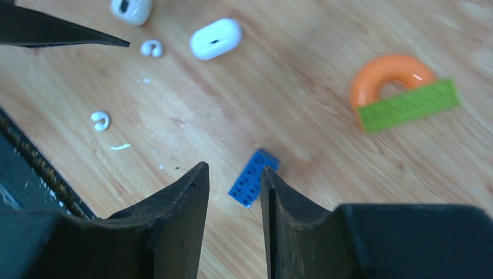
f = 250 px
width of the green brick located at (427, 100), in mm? 31 mm, roughly.
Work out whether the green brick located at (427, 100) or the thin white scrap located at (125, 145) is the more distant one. It's the thin white scrap.
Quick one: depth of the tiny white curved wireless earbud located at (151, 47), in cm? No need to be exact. Maybe 35 cm.
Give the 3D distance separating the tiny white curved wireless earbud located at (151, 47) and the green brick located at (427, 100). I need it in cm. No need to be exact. Around 35 cm.
